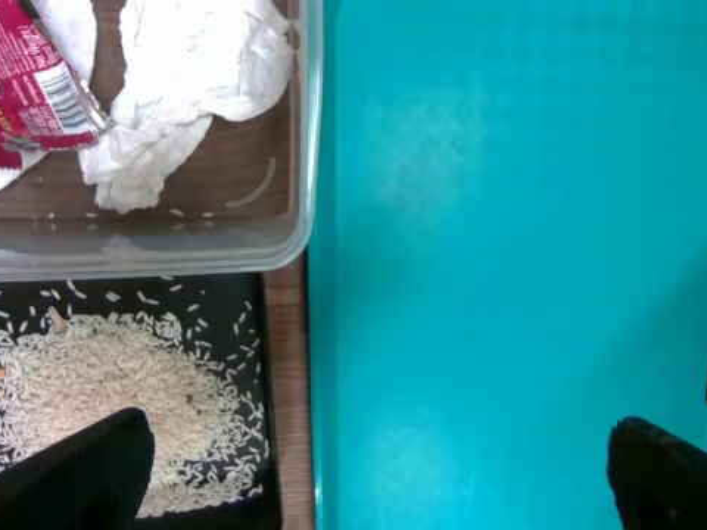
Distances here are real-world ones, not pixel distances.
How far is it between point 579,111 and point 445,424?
217 millimetres

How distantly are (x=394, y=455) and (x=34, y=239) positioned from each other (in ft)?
0.800

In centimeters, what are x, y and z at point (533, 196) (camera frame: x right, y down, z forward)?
(11.3, -4.3, 29.1)

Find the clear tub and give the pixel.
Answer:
[131, 242]

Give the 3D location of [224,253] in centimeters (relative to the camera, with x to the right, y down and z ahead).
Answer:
(-5.0, -0.4, 19.1)

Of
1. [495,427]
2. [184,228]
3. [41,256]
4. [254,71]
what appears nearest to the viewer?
[41,256]

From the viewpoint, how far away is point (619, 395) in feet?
1.054

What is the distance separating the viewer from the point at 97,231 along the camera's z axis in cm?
26.9

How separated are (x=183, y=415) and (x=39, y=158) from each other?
0.163 m

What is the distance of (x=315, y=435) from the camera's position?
0.997 ft

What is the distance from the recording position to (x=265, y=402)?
302 millimetres

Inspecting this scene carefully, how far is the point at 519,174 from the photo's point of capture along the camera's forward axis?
0.288 metres

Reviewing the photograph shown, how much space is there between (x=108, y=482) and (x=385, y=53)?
0.821 feet

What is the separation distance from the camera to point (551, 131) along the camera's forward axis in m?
0.285

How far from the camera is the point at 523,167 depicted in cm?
28.8

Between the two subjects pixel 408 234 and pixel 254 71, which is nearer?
pixel 254 71

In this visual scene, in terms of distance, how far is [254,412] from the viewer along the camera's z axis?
0.301m

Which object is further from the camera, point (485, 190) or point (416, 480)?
point (416, 480)
